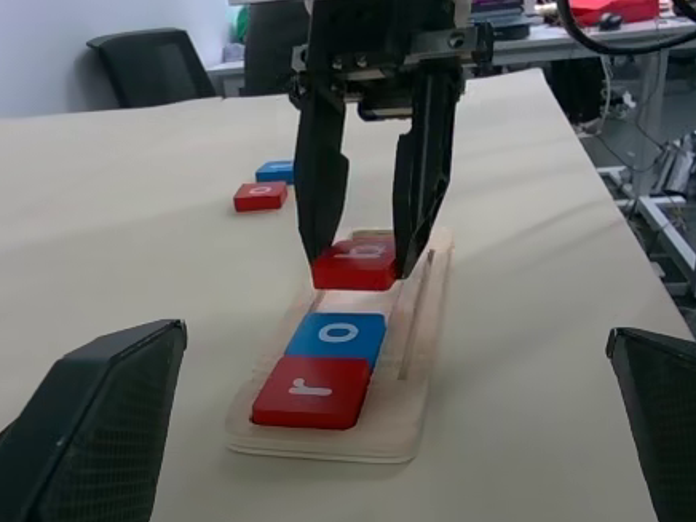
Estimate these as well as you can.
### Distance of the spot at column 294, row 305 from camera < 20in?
yes

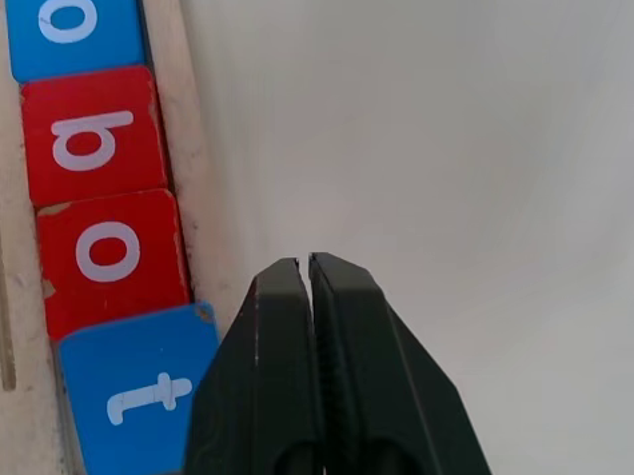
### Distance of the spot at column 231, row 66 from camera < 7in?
yes

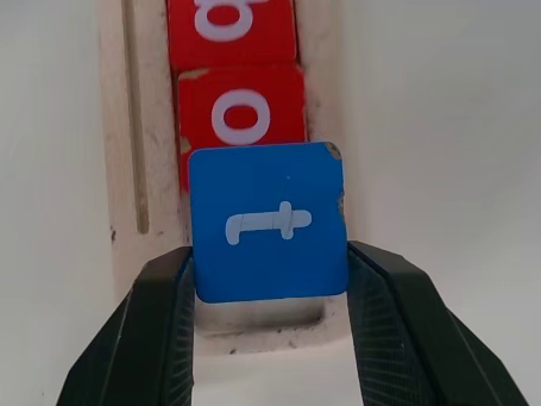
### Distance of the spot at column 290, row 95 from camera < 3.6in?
no

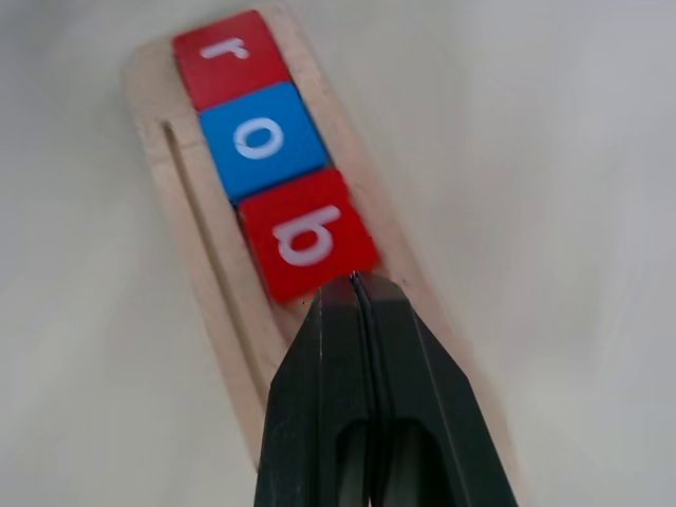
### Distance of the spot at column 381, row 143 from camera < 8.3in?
yes

